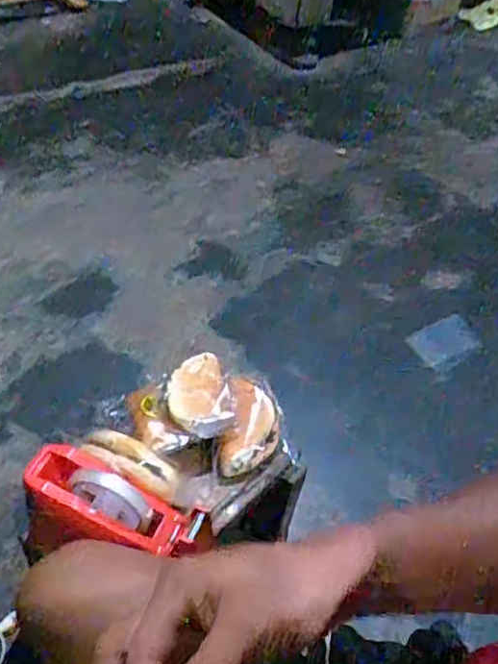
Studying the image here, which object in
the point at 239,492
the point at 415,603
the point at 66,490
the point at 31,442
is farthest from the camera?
the point at 31,442

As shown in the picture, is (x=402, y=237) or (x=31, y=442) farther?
(x=31, y=442)

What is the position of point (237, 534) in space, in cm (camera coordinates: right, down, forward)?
(-1.3, 24.0, 74.6)

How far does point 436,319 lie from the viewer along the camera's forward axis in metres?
0.827

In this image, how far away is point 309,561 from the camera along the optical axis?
12.89 inches

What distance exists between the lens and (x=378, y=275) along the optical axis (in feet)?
3.034

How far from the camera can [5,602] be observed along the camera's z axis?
0.877 metres

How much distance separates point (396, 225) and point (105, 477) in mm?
442

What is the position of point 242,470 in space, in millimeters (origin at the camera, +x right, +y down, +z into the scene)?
(-8, 168, 770)

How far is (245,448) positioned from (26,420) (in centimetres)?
53.3

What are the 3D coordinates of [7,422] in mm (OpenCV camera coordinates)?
(-405, 152, 1070)

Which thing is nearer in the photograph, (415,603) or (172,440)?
(415,603)

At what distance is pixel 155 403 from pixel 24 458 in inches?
14.98

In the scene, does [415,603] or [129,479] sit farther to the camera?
[129,479]

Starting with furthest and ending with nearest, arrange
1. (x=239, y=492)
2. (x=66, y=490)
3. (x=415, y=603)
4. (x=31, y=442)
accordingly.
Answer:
(x=31, y=442), (x=239, y=492), (x=66, y=490), (x=415, y=603)

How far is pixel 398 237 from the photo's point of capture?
0.795 metres

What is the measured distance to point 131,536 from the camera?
0.643m

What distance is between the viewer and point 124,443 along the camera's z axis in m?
0.707

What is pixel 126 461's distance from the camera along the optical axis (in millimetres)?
687

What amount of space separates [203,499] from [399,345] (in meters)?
0.360

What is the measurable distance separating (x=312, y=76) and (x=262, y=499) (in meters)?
0.478

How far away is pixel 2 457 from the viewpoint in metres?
1.031

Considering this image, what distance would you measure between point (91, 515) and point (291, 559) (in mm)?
366
